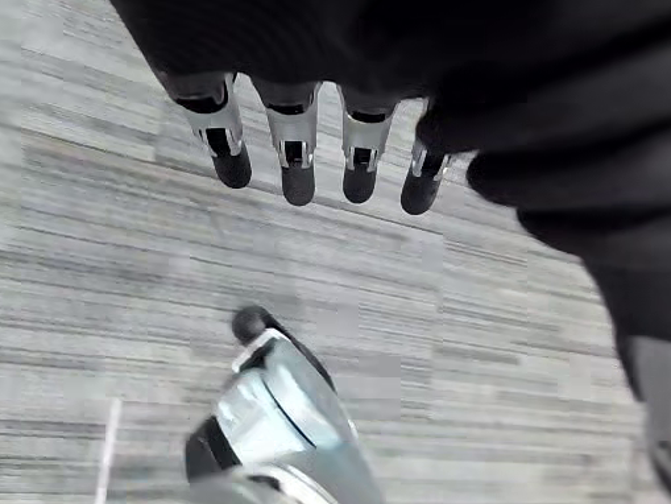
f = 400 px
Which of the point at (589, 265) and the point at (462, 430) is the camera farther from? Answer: The point at (462, 430).
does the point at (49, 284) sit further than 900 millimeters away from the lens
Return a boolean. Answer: False
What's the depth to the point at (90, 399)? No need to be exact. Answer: 527 millimeters.
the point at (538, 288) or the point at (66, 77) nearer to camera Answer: The point at (66, 77).
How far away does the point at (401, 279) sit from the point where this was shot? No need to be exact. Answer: 684 millimeters.
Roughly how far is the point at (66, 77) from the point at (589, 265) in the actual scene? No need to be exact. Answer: 671 millimeters.
